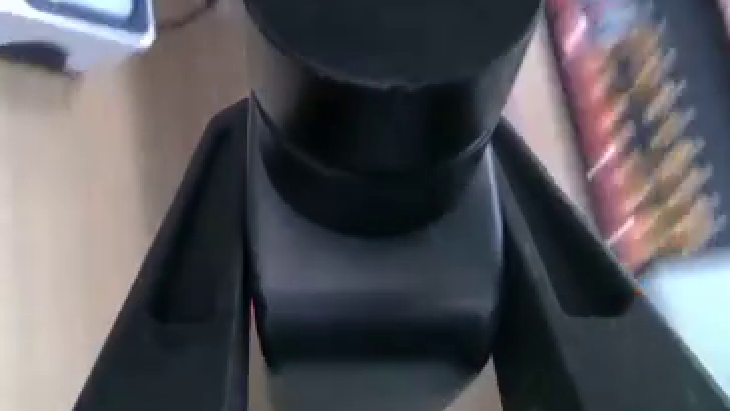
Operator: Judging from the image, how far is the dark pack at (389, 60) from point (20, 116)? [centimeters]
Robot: 37.9
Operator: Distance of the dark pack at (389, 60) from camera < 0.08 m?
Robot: Yes.
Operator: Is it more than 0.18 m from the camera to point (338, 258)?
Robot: No.
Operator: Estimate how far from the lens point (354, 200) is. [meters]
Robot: 0.078
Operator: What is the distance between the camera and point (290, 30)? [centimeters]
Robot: 6.2
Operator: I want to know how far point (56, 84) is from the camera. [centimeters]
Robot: 40.4
